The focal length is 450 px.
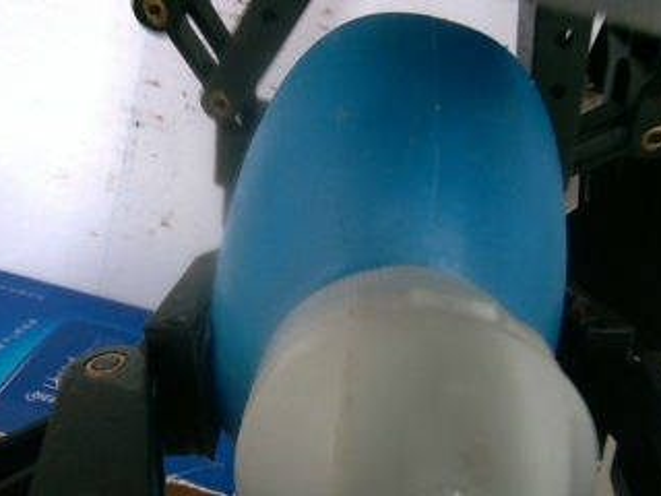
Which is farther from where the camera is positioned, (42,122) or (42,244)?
(42,244)

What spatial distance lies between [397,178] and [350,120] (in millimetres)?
12

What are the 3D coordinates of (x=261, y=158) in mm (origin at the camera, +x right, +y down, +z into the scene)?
(-12, -15, 74)

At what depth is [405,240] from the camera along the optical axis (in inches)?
2.44

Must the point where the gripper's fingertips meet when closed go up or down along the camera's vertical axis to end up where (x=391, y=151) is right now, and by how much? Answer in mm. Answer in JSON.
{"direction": "up", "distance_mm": 22}

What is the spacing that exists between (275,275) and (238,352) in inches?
0.59

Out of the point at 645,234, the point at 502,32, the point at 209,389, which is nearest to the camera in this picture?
the point at 209,389

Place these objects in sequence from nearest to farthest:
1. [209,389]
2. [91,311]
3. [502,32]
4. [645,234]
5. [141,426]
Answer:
1. [141,426]
2. [209,389]
3. [502,32]
4. [91,311]
5. [645,234]

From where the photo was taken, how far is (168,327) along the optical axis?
73 millimetres

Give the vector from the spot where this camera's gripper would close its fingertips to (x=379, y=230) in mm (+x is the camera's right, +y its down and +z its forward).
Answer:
(0, -10, -51)

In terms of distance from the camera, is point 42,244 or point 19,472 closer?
point 19,472

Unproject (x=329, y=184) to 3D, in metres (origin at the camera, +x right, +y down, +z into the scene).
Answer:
(0.000, -0.009, 0.066)

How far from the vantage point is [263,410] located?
5.4cm

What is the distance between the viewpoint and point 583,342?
0.073 meters

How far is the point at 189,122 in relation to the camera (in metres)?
0.327

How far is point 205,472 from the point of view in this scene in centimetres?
22.6

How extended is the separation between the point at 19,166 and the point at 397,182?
0.367 m

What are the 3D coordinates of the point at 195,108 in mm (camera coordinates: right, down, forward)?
(-99, -102, 324)

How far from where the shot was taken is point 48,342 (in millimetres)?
288

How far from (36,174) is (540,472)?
1.267ft

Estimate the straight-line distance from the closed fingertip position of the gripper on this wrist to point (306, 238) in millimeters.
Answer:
50

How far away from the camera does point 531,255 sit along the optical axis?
0.069 meters

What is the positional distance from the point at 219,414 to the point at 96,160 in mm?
314

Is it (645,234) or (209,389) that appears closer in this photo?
(209,389)

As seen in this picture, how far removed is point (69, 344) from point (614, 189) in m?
0.540

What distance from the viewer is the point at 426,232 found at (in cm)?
6.2

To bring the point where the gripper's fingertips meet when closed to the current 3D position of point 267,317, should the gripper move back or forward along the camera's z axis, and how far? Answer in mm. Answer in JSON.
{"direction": "back", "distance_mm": 47}
